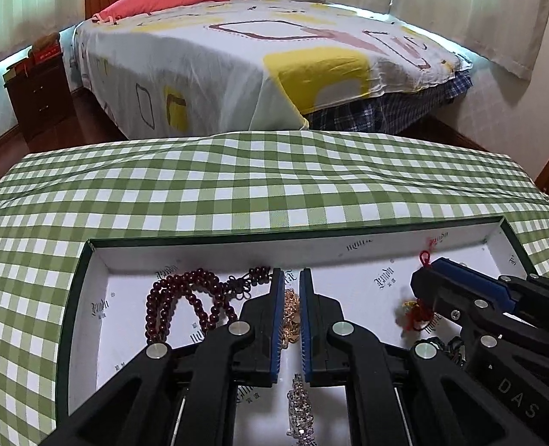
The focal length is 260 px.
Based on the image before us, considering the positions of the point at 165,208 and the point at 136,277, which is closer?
the point at 136,277

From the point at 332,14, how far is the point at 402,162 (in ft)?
3.528

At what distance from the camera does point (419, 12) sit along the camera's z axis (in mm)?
934

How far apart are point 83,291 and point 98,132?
1485mm

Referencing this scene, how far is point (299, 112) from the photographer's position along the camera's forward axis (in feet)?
0.996

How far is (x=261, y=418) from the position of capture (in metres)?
0.113

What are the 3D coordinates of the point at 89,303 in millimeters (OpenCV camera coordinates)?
(-115, 51, 129)

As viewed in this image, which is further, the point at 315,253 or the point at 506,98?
the point at 506,98

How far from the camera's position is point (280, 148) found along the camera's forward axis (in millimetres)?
280

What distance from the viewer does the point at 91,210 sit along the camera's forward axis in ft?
0.634

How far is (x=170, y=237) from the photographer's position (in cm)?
14.6

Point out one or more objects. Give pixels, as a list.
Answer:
- silver crystal chain (301, 407)
- dark red bead bracelet (189, 300)

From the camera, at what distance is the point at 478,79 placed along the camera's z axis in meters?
0.972

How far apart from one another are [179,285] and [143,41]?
570 millimetres

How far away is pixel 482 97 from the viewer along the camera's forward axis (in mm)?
1017

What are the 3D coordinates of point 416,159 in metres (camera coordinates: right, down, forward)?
(0.189, -0.084, 0.310)

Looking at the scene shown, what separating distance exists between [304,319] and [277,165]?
19.9 centimetres

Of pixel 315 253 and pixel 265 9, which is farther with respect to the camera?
pixel 265 9
